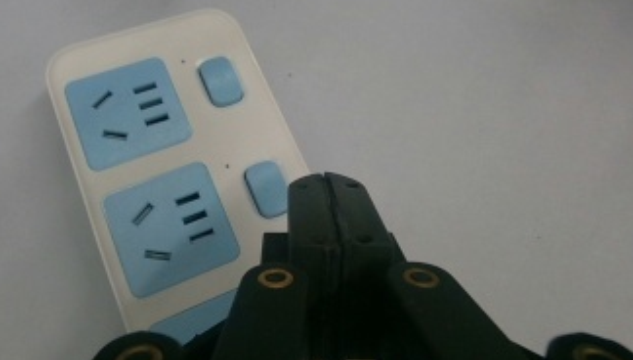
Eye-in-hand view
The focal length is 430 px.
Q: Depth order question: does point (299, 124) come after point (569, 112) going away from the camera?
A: No
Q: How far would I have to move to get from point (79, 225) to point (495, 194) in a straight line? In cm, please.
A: 16.9
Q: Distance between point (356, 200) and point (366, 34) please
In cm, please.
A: 13.0
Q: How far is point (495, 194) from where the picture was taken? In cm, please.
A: 18.8
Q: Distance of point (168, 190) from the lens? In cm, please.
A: 13.3
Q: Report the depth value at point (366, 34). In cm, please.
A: 20.1
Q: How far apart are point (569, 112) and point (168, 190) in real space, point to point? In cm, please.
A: 18.6
